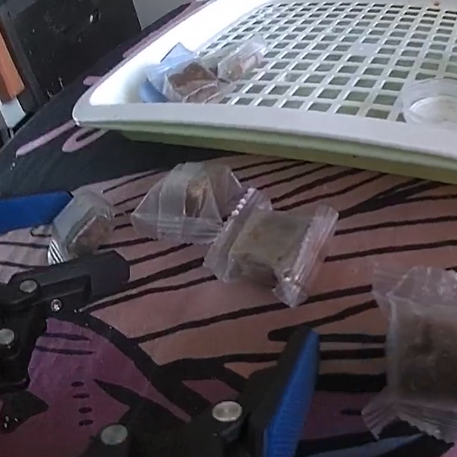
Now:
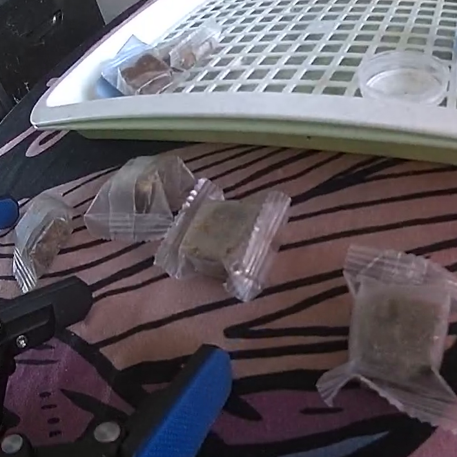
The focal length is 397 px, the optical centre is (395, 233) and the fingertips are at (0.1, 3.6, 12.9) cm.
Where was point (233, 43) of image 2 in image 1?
[277, 59]
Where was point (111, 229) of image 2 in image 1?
[158, 229]
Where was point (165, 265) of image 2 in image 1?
[214, 267]
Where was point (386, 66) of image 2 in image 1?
[426, 92]
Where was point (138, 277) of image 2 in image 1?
[182, 277]
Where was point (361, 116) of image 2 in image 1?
[404, 141]
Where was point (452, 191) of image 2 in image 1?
out of view
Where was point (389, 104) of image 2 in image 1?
[431, 130]
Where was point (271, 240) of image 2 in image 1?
[319, 251]
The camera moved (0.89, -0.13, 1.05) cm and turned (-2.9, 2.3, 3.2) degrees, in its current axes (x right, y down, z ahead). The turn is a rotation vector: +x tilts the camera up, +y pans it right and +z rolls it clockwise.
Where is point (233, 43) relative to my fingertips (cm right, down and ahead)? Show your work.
Same point in image 1: (277, 59)
Lens distortion: too large to triangulate
Depth ≈ 21.8 cm
Right of the camera ≈ -10.4 cm
Down from the camera ≈ -12.2 cm
From the fingertips = (right, down, depth) - fingertips = (-10.4, -12.2, 21.8) - (0.1, 3.6, 12.9) = (-10.5, -15.8, 8.9) cm
Between the fingers? no
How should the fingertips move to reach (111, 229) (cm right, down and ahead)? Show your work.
Same point in image 1: (158, 229)
Lens distortion: too large to triangulate
Depth ≈ 12.1 cm
Right of the camera ≈ -10.7 cm
Down from the camera ≈ -0.2 cm
From the fingertips = (right, down, depth) - fingertips = (-10.7, -0.2, 12.1) - (0.1, 3.6, 12.9) = (-10.8, -3.8, -0.8) cm
Between the fingers? no
